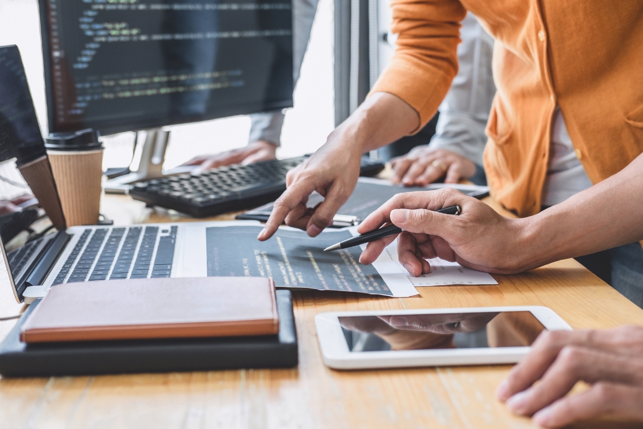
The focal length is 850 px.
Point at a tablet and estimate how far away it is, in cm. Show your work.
Location: (431, 335)
Opposite edges: (319, 341), (569, 329)
Size in the image = √((569 - 319)² + (341 - 329)²) = 250 px
Actual size ≈ 20.3 cm
Depth = focal length · actual size / size in the image = 850 · 20.3 / 250 = 69.0 cm
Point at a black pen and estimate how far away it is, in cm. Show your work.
Location: (381, 233)
Opposite edges: (324, 251), (458, 207)
Size in the image = √((458 - 324)² + (251 - 207)²) = 141 px
Actual size ≈ 13.9 cm
Depth = focal length · actual size / size in the image = 850 · 13.9 / 141 = 83.8 cm
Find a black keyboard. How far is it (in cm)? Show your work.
Location: (225, 187)
Opposite edges: (135, 199), (382, 166)
Size in the image = √((382 - 135)² + (199 - 166)²) = 249 px
Actual size ≈ 31.6 cm
Depth = focal length · actual size / size in the image = 850 · 31.6 / 249 = 107.9 cm
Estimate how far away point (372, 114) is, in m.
1.037
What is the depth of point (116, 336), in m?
0.648
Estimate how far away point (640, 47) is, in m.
0.914
